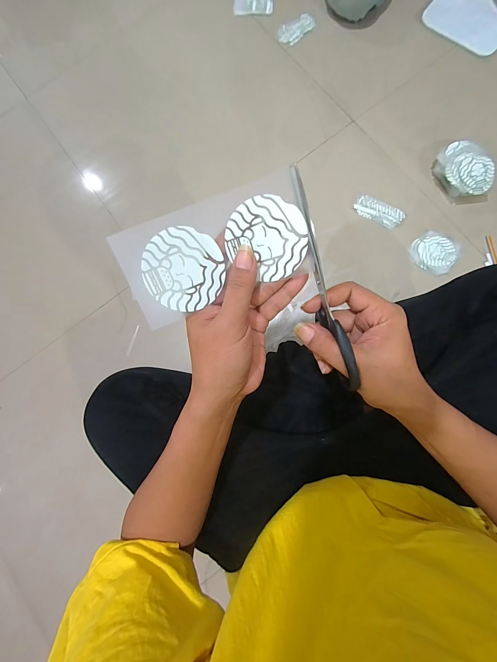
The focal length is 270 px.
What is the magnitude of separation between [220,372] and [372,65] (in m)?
0.885

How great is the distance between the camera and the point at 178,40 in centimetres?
69.9

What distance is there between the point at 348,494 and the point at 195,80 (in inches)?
36.90

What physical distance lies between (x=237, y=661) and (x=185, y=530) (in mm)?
140

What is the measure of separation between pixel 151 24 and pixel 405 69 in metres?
0.670

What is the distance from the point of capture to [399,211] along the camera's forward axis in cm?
60.3

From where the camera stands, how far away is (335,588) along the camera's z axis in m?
0.248

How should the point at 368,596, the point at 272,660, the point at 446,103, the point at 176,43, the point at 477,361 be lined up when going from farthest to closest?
the point at 176,43, the point at 446,103, the point at 477,361, the point at 368,596, the point at 272,660

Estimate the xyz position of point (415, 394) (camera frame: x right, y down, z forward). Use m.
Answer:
(0.149, 0.057, 0.243)

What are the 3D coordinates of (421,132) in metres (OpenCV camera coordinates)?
(0.400, -0.459, 0.629)

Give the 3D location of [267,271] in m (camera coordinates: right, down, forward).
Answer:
(0.016, -0.052, 0.239)

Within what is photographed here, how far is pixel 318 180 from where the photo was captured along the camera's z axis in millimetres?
614

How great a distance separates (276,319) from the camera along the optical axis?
592mm

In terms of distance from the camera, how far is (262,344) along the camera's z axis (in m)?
0.271

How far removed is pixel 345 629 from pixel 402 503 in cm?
18.0

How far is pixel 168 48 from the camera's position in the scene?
0.700 metres

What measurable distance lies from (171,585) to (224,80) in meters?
0.965

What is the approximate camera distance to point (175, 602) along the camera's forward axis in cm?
25.0

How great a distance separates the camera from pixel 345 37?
0.680 metres

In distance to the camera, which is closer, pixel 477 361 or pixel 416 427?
pixel 416 427

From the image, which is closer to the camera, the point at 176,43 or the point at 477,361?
the point at 477,361

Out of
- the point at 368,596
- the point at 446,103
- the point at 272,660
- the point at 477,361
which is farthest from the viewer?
the point at 446,103

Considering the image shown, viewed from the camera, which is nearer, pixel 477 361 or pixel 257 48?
pixel 477 361
